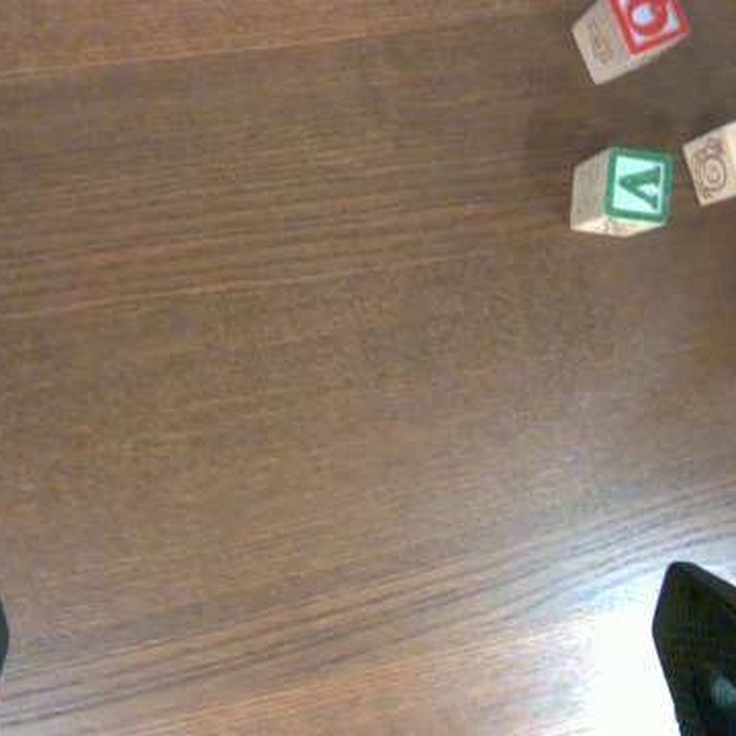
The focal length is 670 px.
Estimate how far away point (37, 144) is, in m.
0.280
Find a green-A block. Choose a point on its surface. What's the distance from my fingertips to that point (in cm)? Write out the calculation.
Where the fingertips would meet: at (329, 604), depth ≈ 9.5 cm
Green-A block: at (640, 172), depth ≈ 28.3 cm
Forward = object depth − fingertip depth = 28.3 − 9.5 = 18.8 cm
Right of the fingertips ≈ 13.2 cm
Down from the fingertips ≈ -11.8 cm
Total distance = √(forward² + right² + down²) = √(18.8² + 13.2² + (-11.8)²) = 25.8 cm
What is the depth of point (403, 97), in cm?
30.0
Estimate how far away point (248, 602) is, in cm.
29.3
